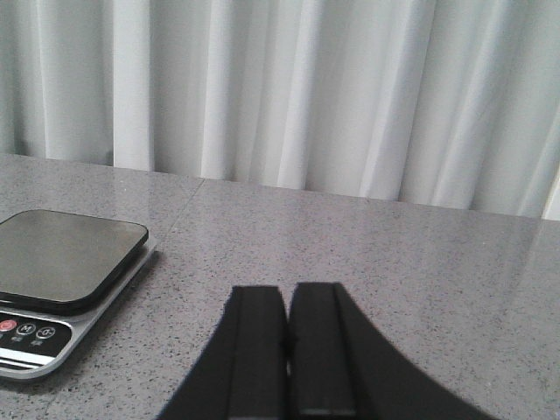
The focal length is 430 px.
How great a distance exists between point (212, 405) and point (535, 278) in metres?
0.550

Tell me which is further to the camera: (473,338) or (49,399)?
(473,338)

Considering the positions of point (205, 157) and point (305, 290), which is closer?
point (305, 290)

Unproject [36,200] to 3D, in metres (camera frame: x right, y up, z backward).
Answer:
(-0.312, -0.001, -0.564)

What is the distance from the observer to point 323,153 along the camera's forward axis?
0.728 metres

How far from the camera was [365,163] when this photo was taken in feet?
2.361

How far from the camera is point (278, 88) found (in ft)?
2.248

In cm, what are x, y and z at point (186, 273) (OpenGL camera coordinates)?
(-9.2, -7.5, -43.9)

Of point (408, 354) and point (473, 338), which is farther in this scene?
point (473, 338)

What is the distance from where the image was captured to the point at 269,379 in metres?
0.074

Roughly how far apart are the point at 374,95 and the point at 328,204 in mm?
187

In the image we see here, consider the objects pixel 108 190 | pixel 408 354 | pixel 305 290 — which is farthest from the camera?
pixel 108 190

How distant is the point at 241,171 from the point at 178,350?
1.435 ft

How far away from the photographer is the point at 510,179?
0.722 meters

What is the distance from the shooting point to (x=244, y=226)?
22.07 inches

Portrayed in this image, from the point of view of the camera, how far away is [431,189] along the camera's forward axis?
2.401 feet

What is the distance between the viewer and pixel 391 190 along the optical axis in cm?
72.9

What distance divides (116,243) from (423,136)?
0.514m

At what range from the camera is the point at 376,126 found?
0.691m

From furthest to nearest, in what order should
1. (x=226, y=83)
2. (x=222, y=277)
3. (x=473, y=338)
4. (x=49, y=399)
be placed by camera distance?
(x=226, y=83), (x=222, y=277), (x=473, y=338), (x=49, y=399)

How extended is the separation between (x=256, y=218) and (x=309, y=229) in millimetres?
74

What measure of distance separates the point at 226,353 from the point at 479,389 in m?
0.322

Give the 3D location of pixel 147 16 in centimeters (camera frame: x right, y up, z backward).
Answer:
(-19.0, 26.9, -63.7)
